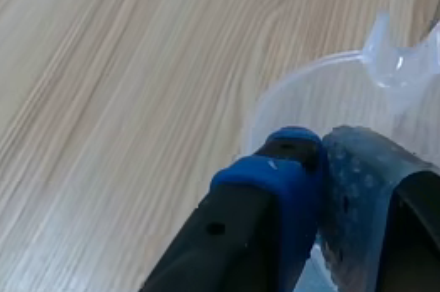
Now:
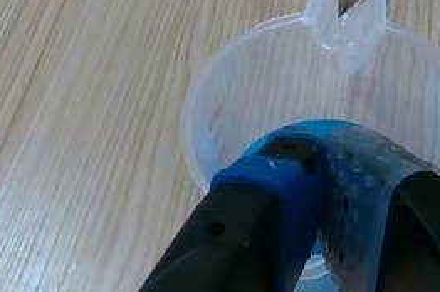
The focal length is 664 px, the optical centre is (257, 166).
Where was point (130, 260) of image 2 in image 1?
hidden
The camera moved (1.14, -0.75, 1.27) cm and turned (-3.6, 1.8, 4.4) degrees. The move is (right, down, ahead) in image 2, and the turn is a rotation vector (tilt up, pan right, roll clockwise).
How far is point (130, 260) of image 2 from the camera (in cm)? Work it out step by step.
Match in image 1: hidden, so can't triangulate
Depth by eye ≈ 28.2 cm
